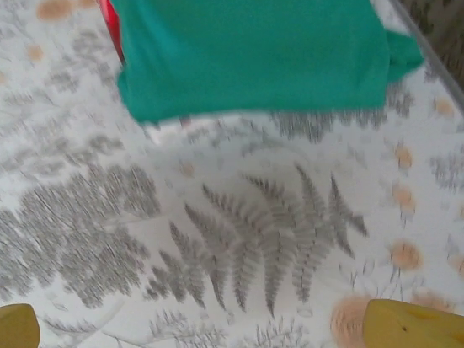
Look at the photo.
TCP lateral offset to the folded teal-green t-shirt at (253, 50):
4.0 cm to the right
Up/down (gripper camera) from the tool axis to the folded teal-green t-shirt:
up
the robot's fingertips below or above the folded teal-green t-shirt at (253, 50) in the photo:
below
